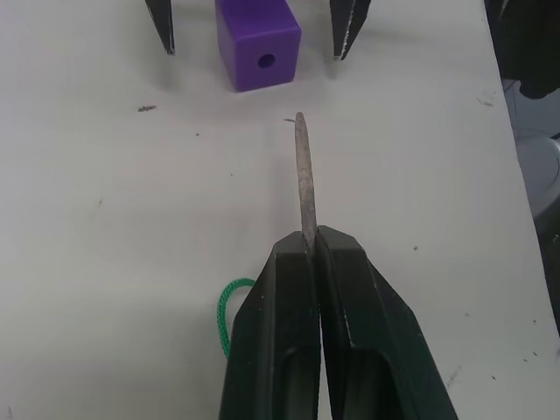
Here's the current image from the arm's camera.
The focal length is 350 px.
* **depth excess of the cube at column 257, row 53 over the surface at column 203, row 281:** 1 in
* **depth reading for the surface at column 150, row 302:** 5 in
* **the surface at column 94, row 209 depth (from camera):** 5 in
* **viewer distance to the surface at column 316, row 91:** 7 in
